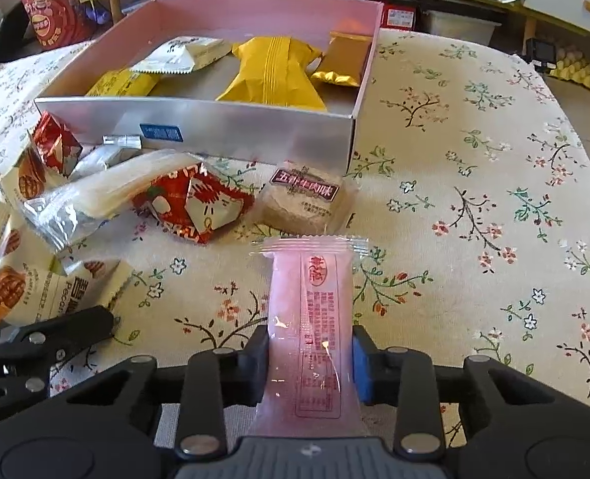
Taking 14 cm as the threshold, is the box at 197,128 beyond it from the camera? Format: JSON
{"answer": true}
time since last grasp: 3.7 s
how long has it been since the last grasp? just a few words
3.7 seconds
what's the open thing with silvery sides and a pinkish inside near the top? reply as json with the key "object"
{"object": "open box"}
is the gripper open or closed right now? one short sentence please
it's partly open, with a pink packet between its jaws.
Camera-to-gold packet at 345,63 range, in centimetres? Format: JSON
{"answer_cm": 28.5}
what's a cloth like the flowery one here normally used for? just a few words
covering a table
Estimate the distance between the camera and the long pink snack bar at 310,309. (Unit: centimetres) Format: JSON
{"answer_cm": 13.6}
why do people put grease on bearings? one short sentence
grease cuts friction and wear so the bearing turns smoothly.
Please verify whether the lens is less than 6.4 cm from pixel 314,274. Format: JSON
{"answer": false}
